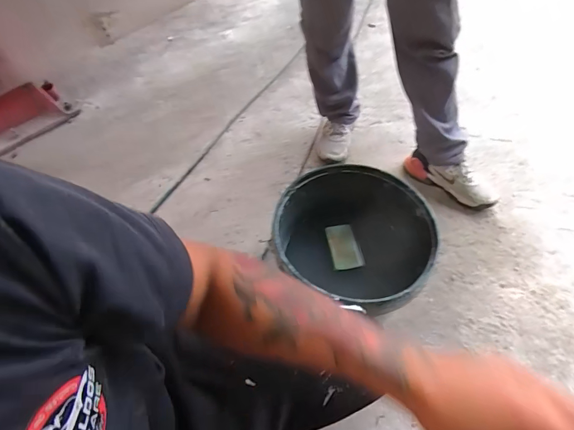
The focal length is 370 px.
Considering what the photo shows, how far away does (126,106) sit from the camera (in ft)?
4.440

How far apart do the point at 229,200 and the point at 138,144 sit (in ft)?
1.387

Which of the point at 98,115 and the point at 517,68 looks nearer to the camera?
the point at 98,115

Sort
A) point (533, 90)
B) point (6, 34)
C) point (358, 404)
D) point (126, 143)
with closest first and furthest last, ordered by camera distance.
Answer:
point (358, 404), point (6, 34), point (126, 143), point (533, 90)

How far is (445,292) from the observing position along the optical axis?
0.942 meters

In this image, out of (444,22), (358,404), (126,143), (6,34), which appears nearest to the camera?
(358,404)

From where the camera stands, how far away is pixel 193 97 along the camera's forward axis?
1.360 m

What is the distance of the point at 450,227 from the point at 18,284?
1041mm

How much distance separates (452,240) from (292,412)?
74.1 cm

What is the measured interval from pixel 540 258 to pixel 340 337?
0.934m

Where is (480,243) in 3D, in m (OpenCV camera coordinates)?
(0.529, 0.079, 1.006)

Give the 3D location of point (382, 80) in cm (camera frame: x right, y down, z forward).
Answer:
(39.3, -55.6, 151.8)

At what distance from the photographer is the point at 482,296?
93.2cm

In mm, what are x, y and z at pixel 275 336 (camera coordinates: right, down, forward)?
(-10, 105, 316)

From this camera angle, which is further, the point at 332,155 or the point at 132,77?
the point at 132,77

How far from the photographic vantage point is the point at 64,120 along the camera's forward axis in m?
1.271

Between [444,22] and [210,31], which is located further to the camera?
[210,31]

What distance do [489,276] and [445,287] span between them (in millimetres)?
120

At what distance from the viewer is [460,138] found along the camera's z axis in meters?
1.042

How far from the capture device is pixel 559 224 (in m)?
1.041

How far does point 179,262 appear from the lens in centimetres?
30.5

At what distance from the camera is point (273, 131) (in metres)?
1.322

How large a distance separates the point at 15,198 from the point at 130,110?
1280mm
